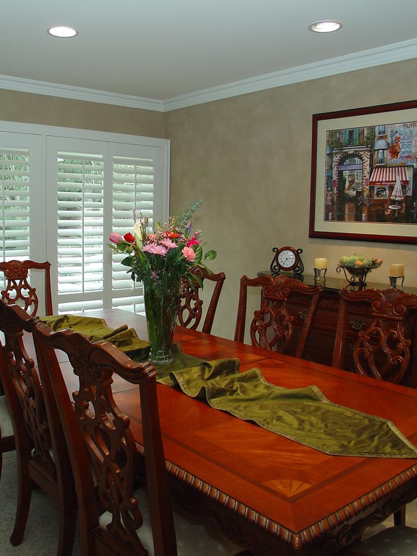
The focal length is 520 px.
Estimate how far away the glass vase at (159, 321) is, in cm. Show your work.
Endpoints: (161, 278), (161, 364)
Actual size ≈ 38.0 cm
Apparent size = 364 − 278 = 86 px
Depth = focal length × actual size / apparent size = 520 × 38.0 / 86 = 229.8 cm
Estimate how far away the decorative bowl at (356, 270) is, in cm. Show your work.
Endpoints: (337, 264), (382, 264)
Actual size ≈ 28.0 cm
Apparent size = 382 − 337 = 45 px
Depth = focal length × actual size / apparent size = 520 × 28.0 / 45 = 323.6 cm
